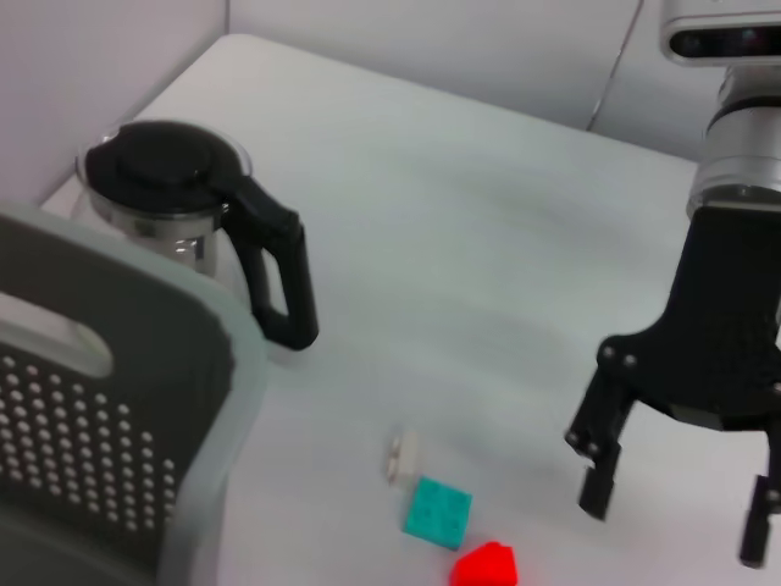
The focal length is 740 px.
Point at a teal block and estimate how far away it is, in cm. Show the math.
Position in the image: (437, 518)
Edge pixels: (411, 503), (466, 523)
Size in the image = √((466 - 411)² + (523 - 503)²) = 59 px
Physical size ≈ 3.1 cm
Distance = focal length · physical size / size in the image = 740 · 3.1 / 59 = 38.9 cm
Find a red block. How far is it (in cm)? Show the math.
Position in the image: (489, 567)
Edge pixels: (455, 564), (514, 564)
Size in the image = 514 - 455 = 59 px
Physical size ≈ 3.0 cm
Distance = focal length · physical size / size in the image = 740 · 3.0 / 59 = 37.6 cm
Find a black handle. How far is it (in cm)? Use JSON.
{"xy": [256, 222], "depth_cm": 39.0}
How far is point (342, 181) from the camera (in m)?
0.607
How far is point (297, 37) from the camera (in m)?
0.749
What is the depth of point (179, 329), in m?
0.243
